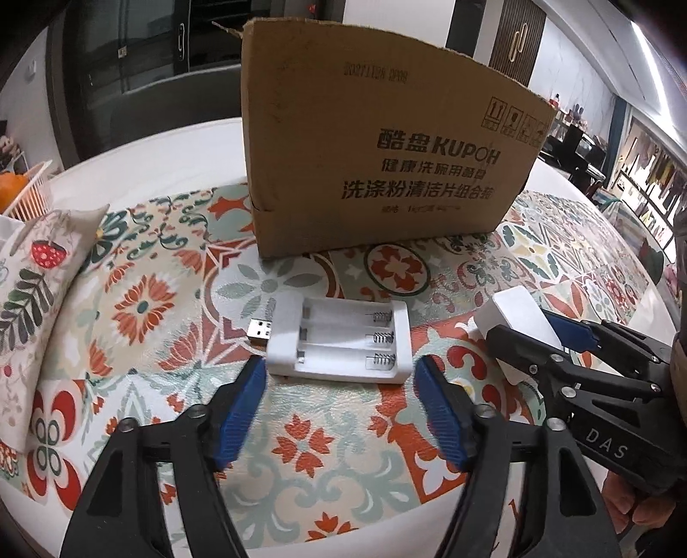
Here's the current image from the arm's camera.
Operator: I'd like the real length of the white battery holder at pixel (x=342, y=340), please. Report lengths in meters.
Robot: approx. 0.072 m
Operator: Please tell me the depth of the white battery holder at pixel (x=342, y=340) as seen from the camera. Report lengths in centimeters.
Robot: approx. 13.7 cm
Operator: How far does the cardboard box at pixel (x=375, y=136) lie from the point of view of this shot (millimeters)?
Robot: approx. 120 mm
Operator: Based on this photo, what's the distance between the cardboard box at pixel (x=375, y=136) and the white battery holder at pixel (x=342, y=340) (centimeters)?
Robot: approx. 10.9 cm
